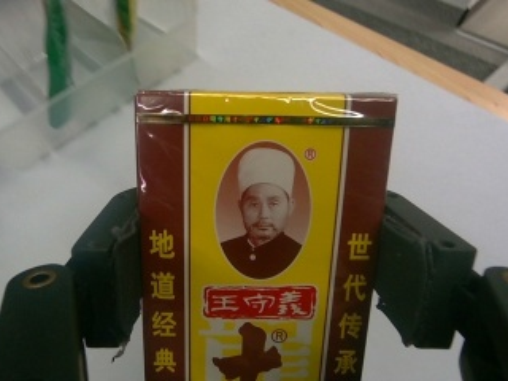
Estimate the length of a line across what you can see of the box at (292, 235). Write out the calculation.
True size ≈ 5.5 cm
Opposite edges: (142, 235), (377, 235)
Size in the image = 377 - 142 = 235 px
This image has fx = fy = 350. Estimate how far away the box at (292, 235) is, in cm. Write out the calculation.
Depth = focal length · true size / size in the image = 350 · 5.5 / 235 = 8.2 cm
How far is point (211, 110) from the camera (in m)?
0.074
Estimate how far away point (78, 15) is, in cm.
32.5
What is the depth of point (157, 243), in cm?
8.1
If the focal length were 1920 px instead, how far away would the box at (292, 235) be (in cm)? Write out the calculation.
Depth = focal length · true size / size in the image = 1920 · 5.5 / 235 = 44.9 cm
